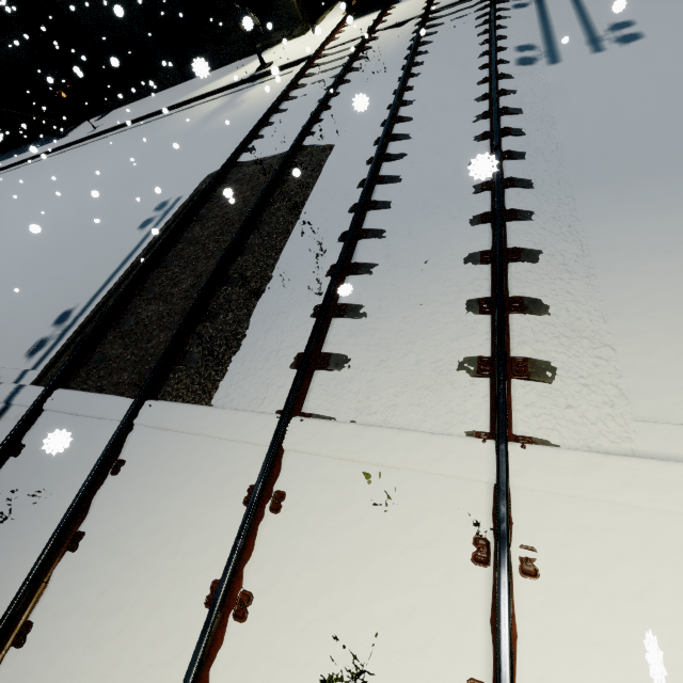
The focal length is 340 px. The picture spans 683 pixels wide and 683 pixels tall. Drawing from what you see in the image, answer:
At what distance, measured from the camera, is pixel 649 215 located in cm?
414

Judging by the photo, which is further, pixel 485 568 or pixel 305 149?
pixel 305 149

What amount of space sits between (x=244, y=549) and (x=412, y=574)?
1.46 m

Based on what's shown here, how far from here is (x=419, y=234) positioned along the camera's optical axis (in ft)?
16.5

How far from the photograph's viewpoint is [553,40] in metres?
7.98

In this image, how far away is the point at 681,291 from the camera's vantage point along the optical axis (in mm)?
3449

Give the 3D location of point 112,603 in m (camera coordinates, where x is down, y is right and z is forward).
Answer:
(2.42, -2.11, 3.15)

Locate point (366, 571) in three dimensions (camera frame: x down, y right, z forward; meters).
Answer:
(1.80, 0.20, 2.67)

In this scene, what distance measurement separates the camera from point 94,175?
14547 millimetres

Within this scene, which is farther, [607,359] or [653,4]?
[653,4]

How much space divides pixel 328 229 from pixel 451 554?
4.92m

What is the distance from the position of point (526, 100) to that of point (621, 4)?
197 cm

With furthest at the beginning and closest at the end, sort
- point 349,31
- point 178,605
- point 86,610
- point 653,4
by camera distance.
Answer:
1. point 349,31
2. point 653,4
3. point 86,610
4. point 178,605

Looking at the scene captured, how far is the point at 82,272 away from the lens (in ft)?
28.5

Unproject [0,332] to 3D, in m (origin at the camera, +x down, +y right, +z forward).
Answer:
(-0.22, -8.13, 8.14)

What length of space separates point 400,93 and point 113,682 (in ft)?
35.7

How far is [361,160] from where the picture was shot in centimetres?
703

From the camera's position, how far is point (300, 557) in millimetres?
2881

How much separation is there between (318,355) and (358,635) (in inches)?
103

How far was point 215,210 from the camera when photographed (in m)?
8.07

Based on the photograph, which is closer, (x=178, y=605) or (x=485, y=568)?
(x=485, y=568)

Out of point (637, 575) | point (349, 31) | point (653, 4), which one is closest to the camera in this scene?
point (637, 575)

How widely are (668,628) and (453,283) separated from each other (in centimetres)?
331
